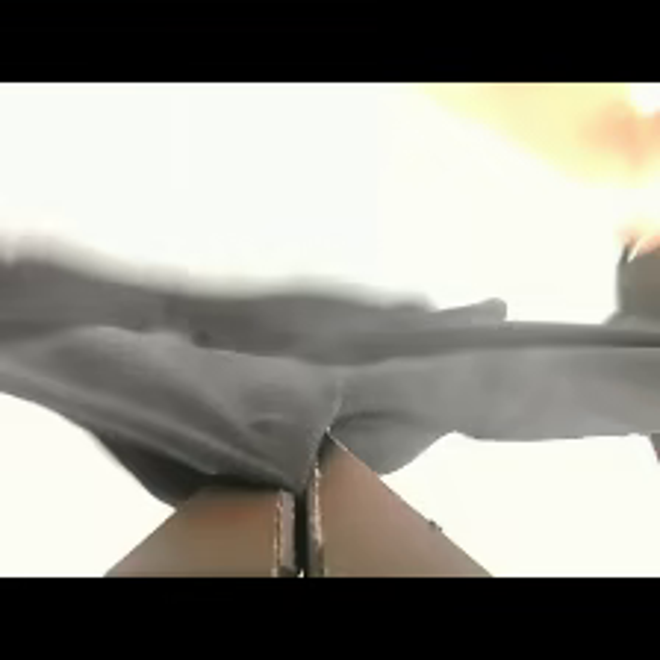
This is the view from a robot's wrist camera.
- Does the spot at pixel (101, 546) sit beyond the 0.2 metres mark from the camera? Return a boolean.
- true
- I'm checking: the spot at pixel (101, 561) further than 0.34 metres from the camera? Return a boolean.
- true
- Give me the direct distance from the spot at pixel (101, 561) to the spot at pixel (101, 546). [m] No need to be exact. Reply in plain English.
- Going straight from the spot at pixel (101, 561) to the spot at pixel (101, 546) covers 0.01 metres.
